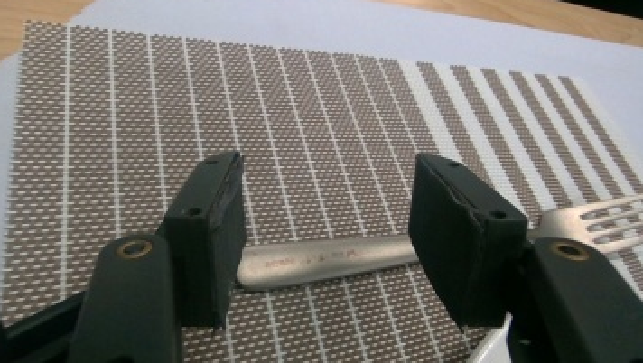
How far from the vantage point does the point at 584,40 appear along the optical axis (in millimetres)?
299

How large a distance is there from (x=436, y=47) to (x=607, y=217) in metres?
0.119

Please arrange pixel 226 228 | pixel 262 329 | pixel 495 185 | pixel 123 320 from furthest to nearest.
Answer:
1. pixel 495 185
2. pixel 262 329
3. pixel 226 228
4. pixel 123 320

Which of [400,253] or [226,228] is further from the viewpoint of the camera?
[400,253]

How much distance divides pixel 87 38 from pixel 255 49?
0.201ft

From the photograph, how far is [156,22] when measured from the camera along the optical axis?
14.8 centimetres

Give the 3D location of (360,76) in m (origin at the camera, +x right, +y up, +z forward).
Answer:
(0.017, 0.047, 0.177)

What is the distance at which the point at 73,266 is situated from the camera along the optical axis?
0.096 m

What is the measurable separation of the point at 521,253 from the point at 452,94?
138 millimetres

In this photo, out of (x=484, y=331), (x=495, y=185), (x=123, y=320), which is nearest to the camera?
(x=123, y=320)

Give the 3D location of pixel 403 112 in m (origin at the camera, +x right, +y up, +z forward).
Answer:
(0.036, 0.030, 0.176)

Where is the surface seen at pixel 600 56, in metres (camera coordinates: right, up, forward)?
(0.202, 0.090, 0.293)

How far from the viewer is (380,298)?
0.125 meters

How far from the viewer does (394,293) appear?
12.8 centimetres

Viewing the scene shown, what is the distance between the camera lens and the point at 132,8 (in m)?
0.147

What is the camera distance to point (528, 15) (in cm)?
33.3

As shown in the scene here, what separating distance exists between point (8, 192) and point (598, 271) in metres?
0.132

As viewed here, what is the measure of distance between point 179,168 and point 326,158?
2.07 inches

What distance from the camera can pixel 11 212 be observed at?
9.6 cm

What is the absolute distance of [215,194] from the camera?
79 mm

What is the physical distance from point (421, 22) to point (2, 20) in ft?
0.644

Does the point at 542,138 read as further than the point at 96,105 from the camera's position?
Yes
